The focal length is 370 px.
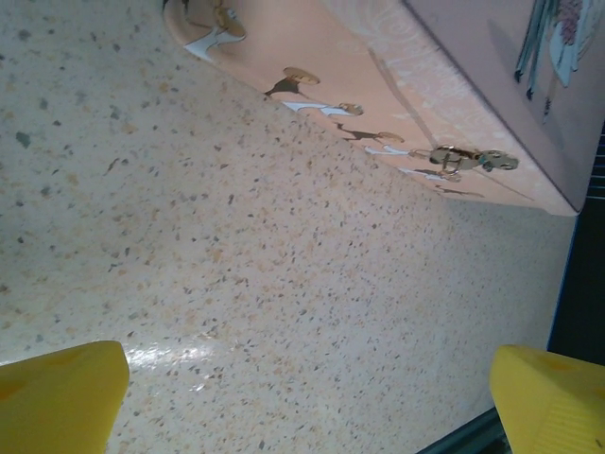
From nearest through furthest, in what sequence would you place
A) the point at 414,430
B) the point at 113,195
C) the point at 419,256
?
the point at 113,195 < the point at 419,256 < the point at 414,430

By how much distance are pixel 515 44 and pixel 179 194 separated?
0.13 m

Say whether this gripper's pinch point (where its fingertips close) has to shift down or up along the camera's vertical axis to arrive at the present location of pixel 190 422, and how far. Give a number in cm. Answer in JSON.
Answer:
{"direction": "down", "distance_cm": 5.2}

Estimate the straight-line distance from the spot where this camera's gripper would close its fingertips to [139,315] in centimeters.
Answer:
7.8

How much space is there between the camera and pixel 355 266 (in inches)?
8.76

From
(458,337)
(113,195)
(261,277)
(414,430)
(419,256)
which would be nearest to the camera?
(113,195)

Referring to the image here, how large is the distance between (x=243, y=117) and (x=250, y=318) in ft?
0.30

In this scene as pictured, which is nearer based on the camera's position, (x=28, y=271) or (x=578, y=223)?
(x=28, y=271)

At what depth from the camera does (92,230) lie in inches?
4.84

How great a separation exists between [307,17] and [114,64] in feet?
0.23

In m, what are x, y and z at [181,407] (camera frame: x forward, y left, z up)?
(0.157, 0.052, -0.078)

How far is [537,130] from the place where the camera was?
0.15m

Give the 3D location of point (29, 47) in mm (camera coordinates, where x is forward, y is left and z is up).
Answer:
(105, 78, 51)

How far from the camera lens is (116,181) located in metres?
0.13

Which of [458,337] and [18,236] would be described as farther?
[458,337]

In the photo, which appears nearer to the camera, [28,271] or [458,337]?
[28,271]

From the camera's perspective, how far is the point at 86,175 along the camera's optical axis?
119 mm

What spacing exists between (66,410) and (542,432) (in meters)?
0.10

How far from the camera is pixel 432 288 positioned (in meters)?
0.29

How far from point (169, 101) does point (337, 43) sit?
0.07 m

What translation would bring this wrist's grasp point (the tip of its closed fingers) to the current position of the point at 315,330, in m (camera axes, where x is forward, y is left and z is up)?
(0.114, -0.006, -0.024)

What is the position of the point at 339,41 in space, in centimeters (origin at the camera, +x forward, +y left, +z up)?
(9.8, -1.0, 5.0)

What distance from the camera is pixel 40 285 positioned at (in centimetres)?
11.5

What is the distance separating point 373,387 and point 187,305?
16.7cm

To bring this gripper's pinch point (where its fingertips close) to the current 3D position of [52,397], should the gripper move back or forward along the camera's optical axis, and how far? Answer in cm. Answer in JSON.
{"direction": "back", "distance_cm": 2.5}

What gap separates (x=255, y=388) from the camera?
0.18 meters

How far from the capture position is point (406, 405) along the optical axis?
0.30m
